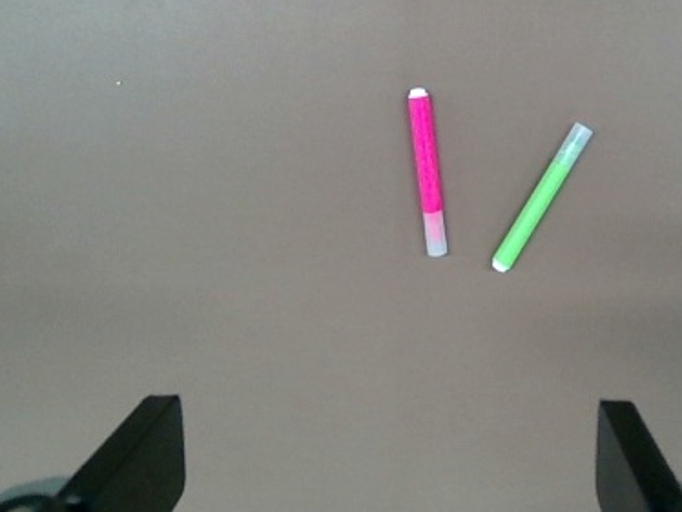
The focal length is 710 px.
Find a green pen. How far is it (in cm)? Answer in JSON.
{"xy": [558, 168], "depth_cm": 55.0}
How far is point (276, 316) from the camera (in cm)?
57.9
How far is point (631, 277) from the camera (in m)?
0.570
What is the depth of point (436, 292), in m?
0.574
